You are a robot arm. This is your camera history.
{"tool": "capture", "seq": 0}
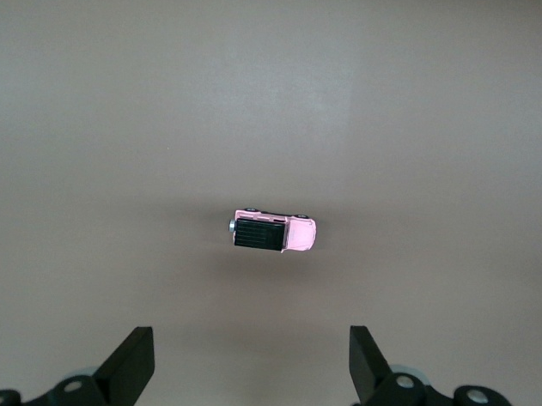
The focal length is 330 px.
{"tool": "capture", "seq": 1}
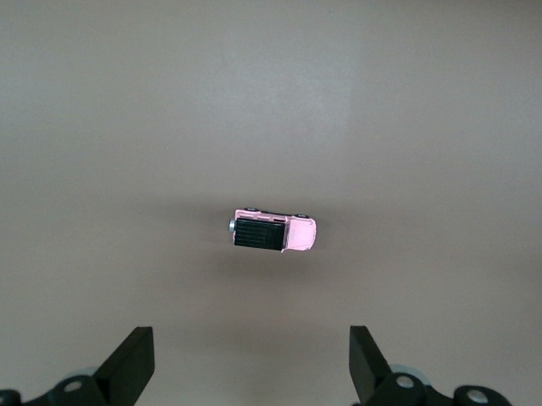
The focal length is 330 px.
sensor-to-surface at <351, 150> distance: 20.0 inches.
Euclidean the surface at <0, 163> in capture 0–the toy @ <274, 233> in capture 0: 17.5 inches.
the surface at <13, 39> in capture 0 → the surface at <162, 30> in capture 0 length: 8.6 inches.
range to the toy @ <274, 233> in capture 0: 19.1 inches.
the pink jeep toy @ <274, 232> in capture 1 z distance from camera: 19.0 inches.
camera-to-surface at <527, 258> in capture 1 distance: 21.1 inches.
